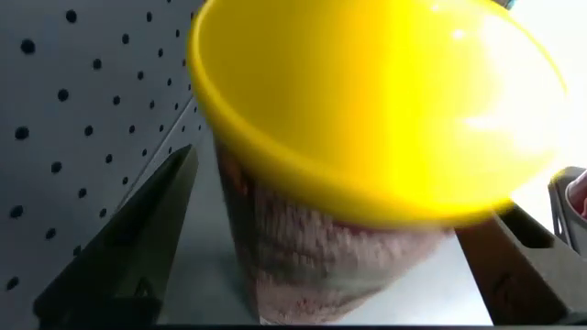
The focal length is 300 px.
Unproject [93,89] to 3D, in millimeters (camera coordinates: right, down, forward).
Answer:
(-114, -47, 172)

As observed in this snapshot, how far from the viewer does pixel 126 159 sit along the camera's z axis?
0.213 metres

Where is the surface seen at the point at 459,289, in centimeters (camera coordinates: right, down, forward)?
(12.7, 9.0, 23.3)

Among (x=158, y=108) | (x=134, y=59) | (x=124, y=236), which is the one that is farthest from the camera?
(x=158, y=108)

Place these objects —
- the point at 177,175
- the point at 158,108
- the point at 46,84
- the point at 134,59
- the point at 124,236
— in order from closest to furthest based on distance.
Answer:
the point at 124,236 < the point at 177,175 < the point at 46,84 < the point at 134,59 < the point at 158,108

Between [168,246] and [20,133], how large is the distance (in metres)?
0.103

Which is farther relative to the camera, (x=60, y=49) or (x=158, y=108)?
(x=158, y=108)

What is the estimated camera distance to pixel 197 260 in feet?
0.772

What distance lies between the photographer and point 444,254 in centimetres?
24.9

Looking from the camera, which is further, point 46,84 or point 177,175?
point 46,84

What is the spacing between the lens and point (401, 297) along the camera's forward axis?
8.96 inches

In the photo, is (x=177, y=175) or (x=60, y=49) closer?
(x=177, y=175)

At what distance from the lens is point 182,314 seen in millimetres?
214

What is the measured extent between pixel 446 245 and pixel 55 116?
0.283m

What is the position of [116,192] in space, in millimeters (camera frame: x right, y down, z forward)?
(-122, 15, 209)

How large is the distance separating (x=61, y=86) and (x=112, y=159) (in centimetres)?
5.8

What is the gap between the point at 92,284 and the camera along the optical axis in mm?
66

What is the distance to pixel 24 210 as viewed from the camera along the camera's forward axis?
146 millimetres

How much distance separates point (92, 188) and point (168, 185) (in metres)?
0.124

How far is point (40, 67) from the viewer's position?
14.0 centimetres

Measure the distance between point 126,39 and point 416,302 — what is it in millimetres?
270

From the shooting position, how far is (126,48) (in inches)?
7.55

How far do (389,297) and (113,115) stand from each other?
9.03 inches
